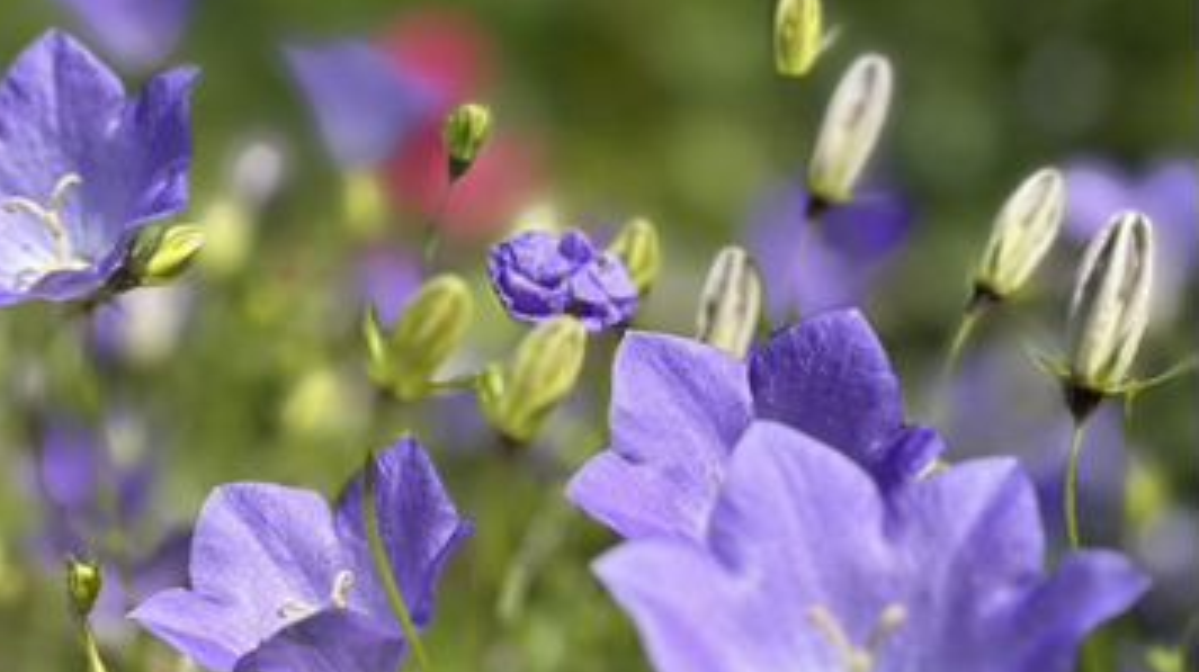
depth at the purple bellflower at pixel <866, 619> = 27.8cm
